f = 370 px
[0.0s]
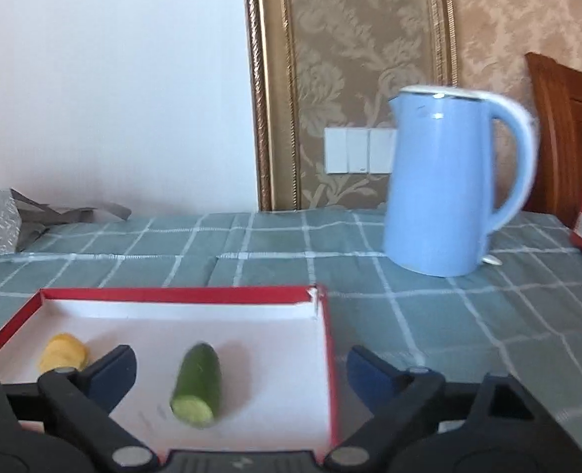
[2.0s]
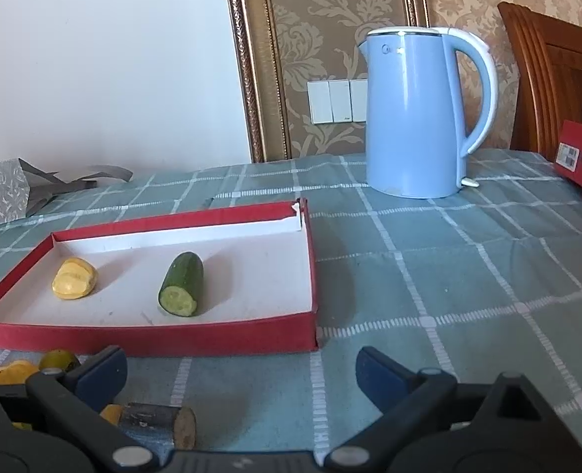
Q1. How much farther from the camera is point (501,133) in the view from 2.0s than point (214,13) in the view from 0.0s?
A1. 5.5 in

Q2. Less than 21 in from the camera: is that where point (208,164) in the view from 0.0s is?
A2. no

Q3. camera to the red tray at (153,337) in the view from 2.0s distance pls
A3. approx. 9.2 in

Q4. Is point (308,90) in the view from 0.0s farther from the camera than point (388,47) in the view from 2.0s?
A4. yes

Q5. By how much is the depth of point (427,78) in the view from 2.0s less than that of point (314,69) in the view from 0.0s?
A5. 8.6 in

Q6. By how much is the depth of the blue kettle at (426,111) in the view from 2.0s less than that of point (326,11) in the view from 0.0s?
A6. 6.3 in

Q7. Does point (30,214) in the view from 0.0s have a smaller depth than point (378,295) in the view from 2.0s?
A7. no

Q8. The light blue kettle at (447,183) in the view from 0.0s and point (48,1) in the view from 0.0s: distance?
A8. approx. 36.6 in

